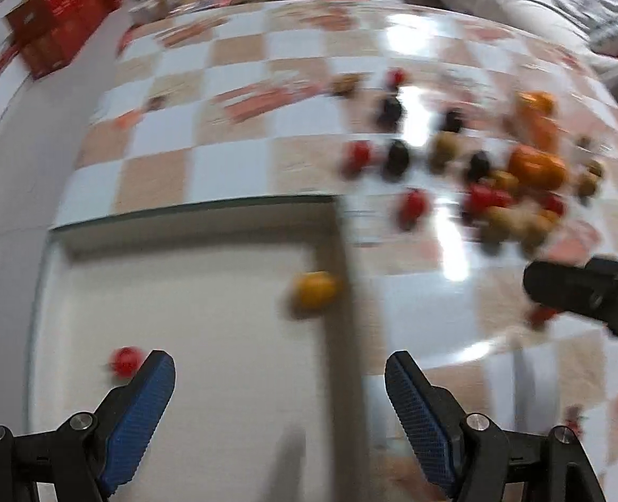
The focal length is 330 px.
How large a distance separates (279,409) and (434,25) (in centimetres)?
48.3

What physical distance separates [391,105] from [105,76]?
1.63 m

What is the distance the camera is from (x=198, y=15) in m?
0.36

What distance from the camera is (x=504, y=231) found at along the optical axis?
0.674 ft

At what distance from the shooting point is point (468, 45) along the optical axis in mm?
340

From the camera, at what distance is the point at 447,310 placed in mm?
201

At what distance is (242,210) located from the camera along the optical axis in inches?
7.85

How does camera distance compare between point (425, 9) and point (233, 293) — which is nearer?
point (233, 293)

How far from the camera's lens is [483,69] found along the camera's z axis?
321 millimetres

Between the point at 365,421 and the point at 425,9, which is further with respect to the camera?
the point at 425,9

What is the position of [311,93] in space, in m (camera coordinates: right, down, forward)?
(0.005, -0.150, 0.287)

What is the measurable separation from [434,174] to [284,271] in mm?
144

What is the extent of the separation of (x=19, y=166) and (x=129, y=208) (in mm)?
1407

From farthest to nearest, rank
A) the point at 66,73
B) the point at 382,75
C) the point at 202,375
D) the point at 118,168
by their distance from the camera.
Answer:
1. the point at 66,73
2. the point at 382,75
3. the point at 118,168
4. the point at 202,375

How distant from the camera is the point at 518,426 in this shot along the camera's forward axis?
0.17 meters

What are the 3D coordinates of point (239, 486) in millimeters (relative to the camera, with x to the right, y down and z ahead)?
(-37, 134, 149)

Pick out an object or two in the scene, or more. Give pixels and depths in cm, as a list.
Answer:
- white tray (181, 436): 16.0 cm
- checkered tablecloth (234, 127): 26.7 cm
- small red fruit (126, 362): 16.3 cm

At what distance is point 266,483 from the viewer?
5.95 inches
